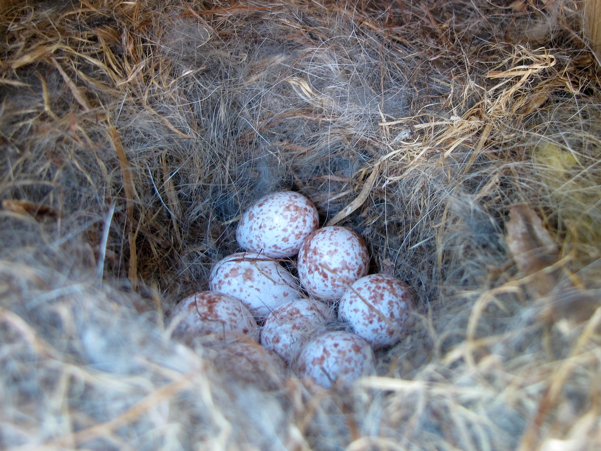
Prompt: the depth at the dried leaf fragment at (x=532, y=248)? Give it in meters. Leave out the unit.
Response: 0.093

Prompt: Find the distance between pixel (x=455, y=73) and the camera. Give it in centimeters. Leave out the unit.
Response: 12.4

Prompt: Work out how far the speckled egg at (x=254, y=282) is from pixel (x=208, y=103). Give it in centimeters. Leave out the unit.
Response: 4.1

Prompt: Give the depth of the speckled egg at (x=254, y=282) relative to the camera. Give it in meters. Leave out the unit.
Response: 0.117

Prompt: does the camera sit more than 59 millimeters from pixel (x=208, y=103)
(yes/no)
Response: Yes

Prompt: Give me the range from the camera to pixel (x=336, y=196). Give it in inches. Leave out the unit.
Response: 5.2

